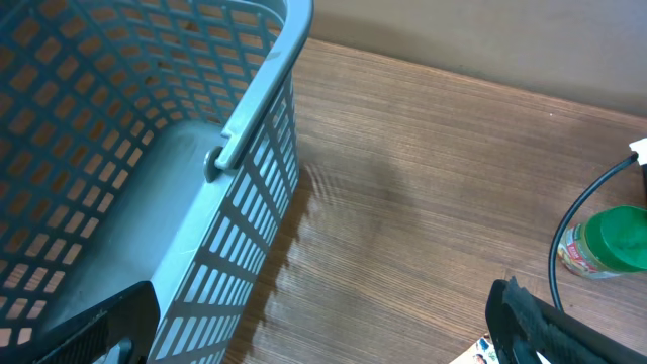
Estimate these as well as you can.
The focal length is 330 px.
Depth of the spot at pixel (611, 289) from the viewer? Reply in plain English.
Roughly 38.6 cm from the viewpoint.

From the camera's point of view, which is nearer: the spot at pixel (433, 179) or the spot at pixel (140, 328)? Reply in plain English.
The spot at pixel (140, 328) is nearer the lens.

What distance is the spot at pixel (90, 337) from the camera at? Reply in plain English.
It's about 6.9 cm away.

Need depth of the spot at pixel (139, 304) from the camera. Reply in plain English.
Close to 8.6 cm.

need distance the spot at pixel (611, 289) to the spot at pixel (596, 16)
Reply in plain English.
They're about 32.6 cm apart.

